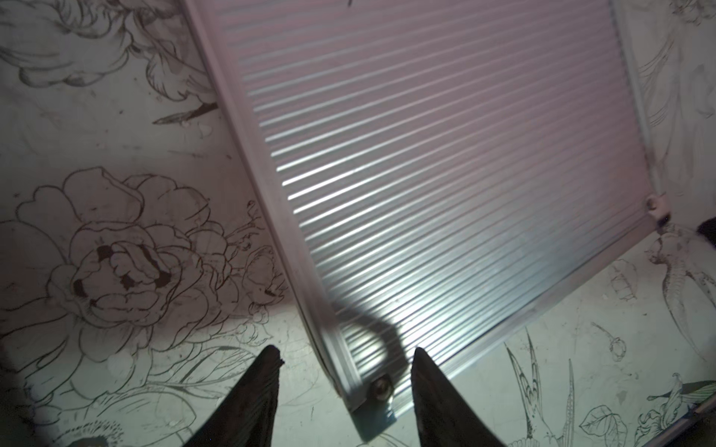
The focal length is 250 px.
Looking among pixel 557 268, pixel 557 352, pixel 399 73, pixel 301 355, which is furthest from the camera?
pixel 557 352

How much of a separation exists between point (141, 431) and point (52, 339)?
60mm

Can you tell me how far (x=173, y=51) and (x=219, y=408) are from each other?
0.156m

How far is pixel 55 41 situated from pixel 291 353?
0.188 metres

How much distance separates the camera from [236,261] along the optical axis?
140 mm

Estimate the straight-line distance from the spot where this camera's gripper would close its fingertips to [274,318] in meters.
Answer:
0.065

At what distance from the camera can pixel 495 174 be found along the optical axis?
0.375 feet

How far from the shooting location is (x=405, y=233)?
10.0cm

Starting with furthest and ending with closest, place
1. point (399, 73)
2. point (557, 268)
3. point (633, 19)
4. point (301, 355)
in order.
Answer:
point (633, 19), point (301, 355), point (557, 268), point (399, 73)

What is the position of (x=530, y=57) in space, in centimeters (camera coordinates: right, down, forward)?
(9.0, -7.4, 12.2)

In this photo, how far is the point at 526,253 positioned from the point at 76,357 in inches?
8.68

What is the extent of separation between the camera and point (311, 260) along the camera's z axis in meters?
0.088

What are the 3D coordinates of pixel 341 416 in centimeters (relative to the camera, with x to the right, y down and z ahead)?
(-0.3, 11.6, 15.8)

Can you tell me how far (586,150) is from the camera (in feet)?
0.428

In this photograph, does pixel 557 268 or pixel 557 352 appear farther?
pixel 557 352

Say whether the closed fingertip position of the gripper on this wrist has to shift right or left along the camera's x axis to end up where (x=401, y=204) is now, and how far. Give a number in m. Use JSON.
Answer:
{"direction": "right", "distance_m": 0.022}

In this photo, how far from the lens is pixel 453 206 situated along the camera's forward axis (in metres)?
0.107

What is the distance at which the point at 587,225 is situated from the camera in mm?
130

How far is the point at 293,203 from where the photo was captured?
0.088 m

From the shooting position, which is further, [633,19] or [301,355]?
[633,19]

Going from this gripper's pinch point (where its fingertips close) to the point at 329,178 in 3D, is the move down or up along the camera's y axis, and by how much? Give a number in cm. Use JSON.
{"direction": "up", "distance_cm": 6.4}

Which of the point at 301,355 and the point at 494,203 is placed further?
the point at 301,355

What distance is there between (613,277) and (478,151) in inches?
8.87

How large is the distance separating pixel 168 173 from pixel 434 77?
0.137 m

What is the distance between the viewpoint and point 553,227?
0.404ft

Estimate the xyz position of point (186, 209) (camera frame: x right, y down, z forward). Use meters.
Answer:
(-0.085, -0.004, 0.133)

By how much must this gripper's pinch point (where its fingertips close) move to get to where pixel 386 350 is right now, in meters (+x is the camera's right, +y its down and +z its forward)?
(0.015, -0.003, 0.001)
